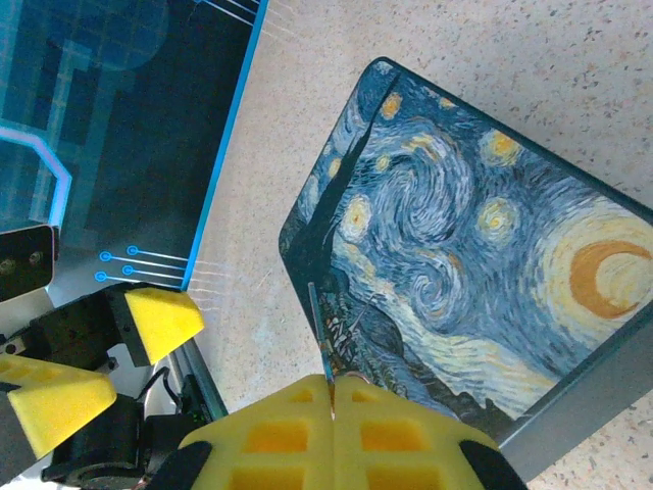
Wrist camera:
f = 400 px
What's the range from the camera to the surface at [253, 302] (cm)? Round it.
about 45cm
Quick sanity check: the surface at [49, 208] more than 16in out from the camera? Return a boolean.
true
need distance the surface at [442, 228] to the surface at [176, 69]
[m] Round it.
about 0.65m
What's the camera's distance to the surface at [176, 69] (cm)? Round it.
about 65cm
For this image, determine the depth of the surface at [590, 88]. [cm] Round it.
about 19cm
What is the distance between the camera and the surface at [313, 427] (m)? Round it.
about 0.07m
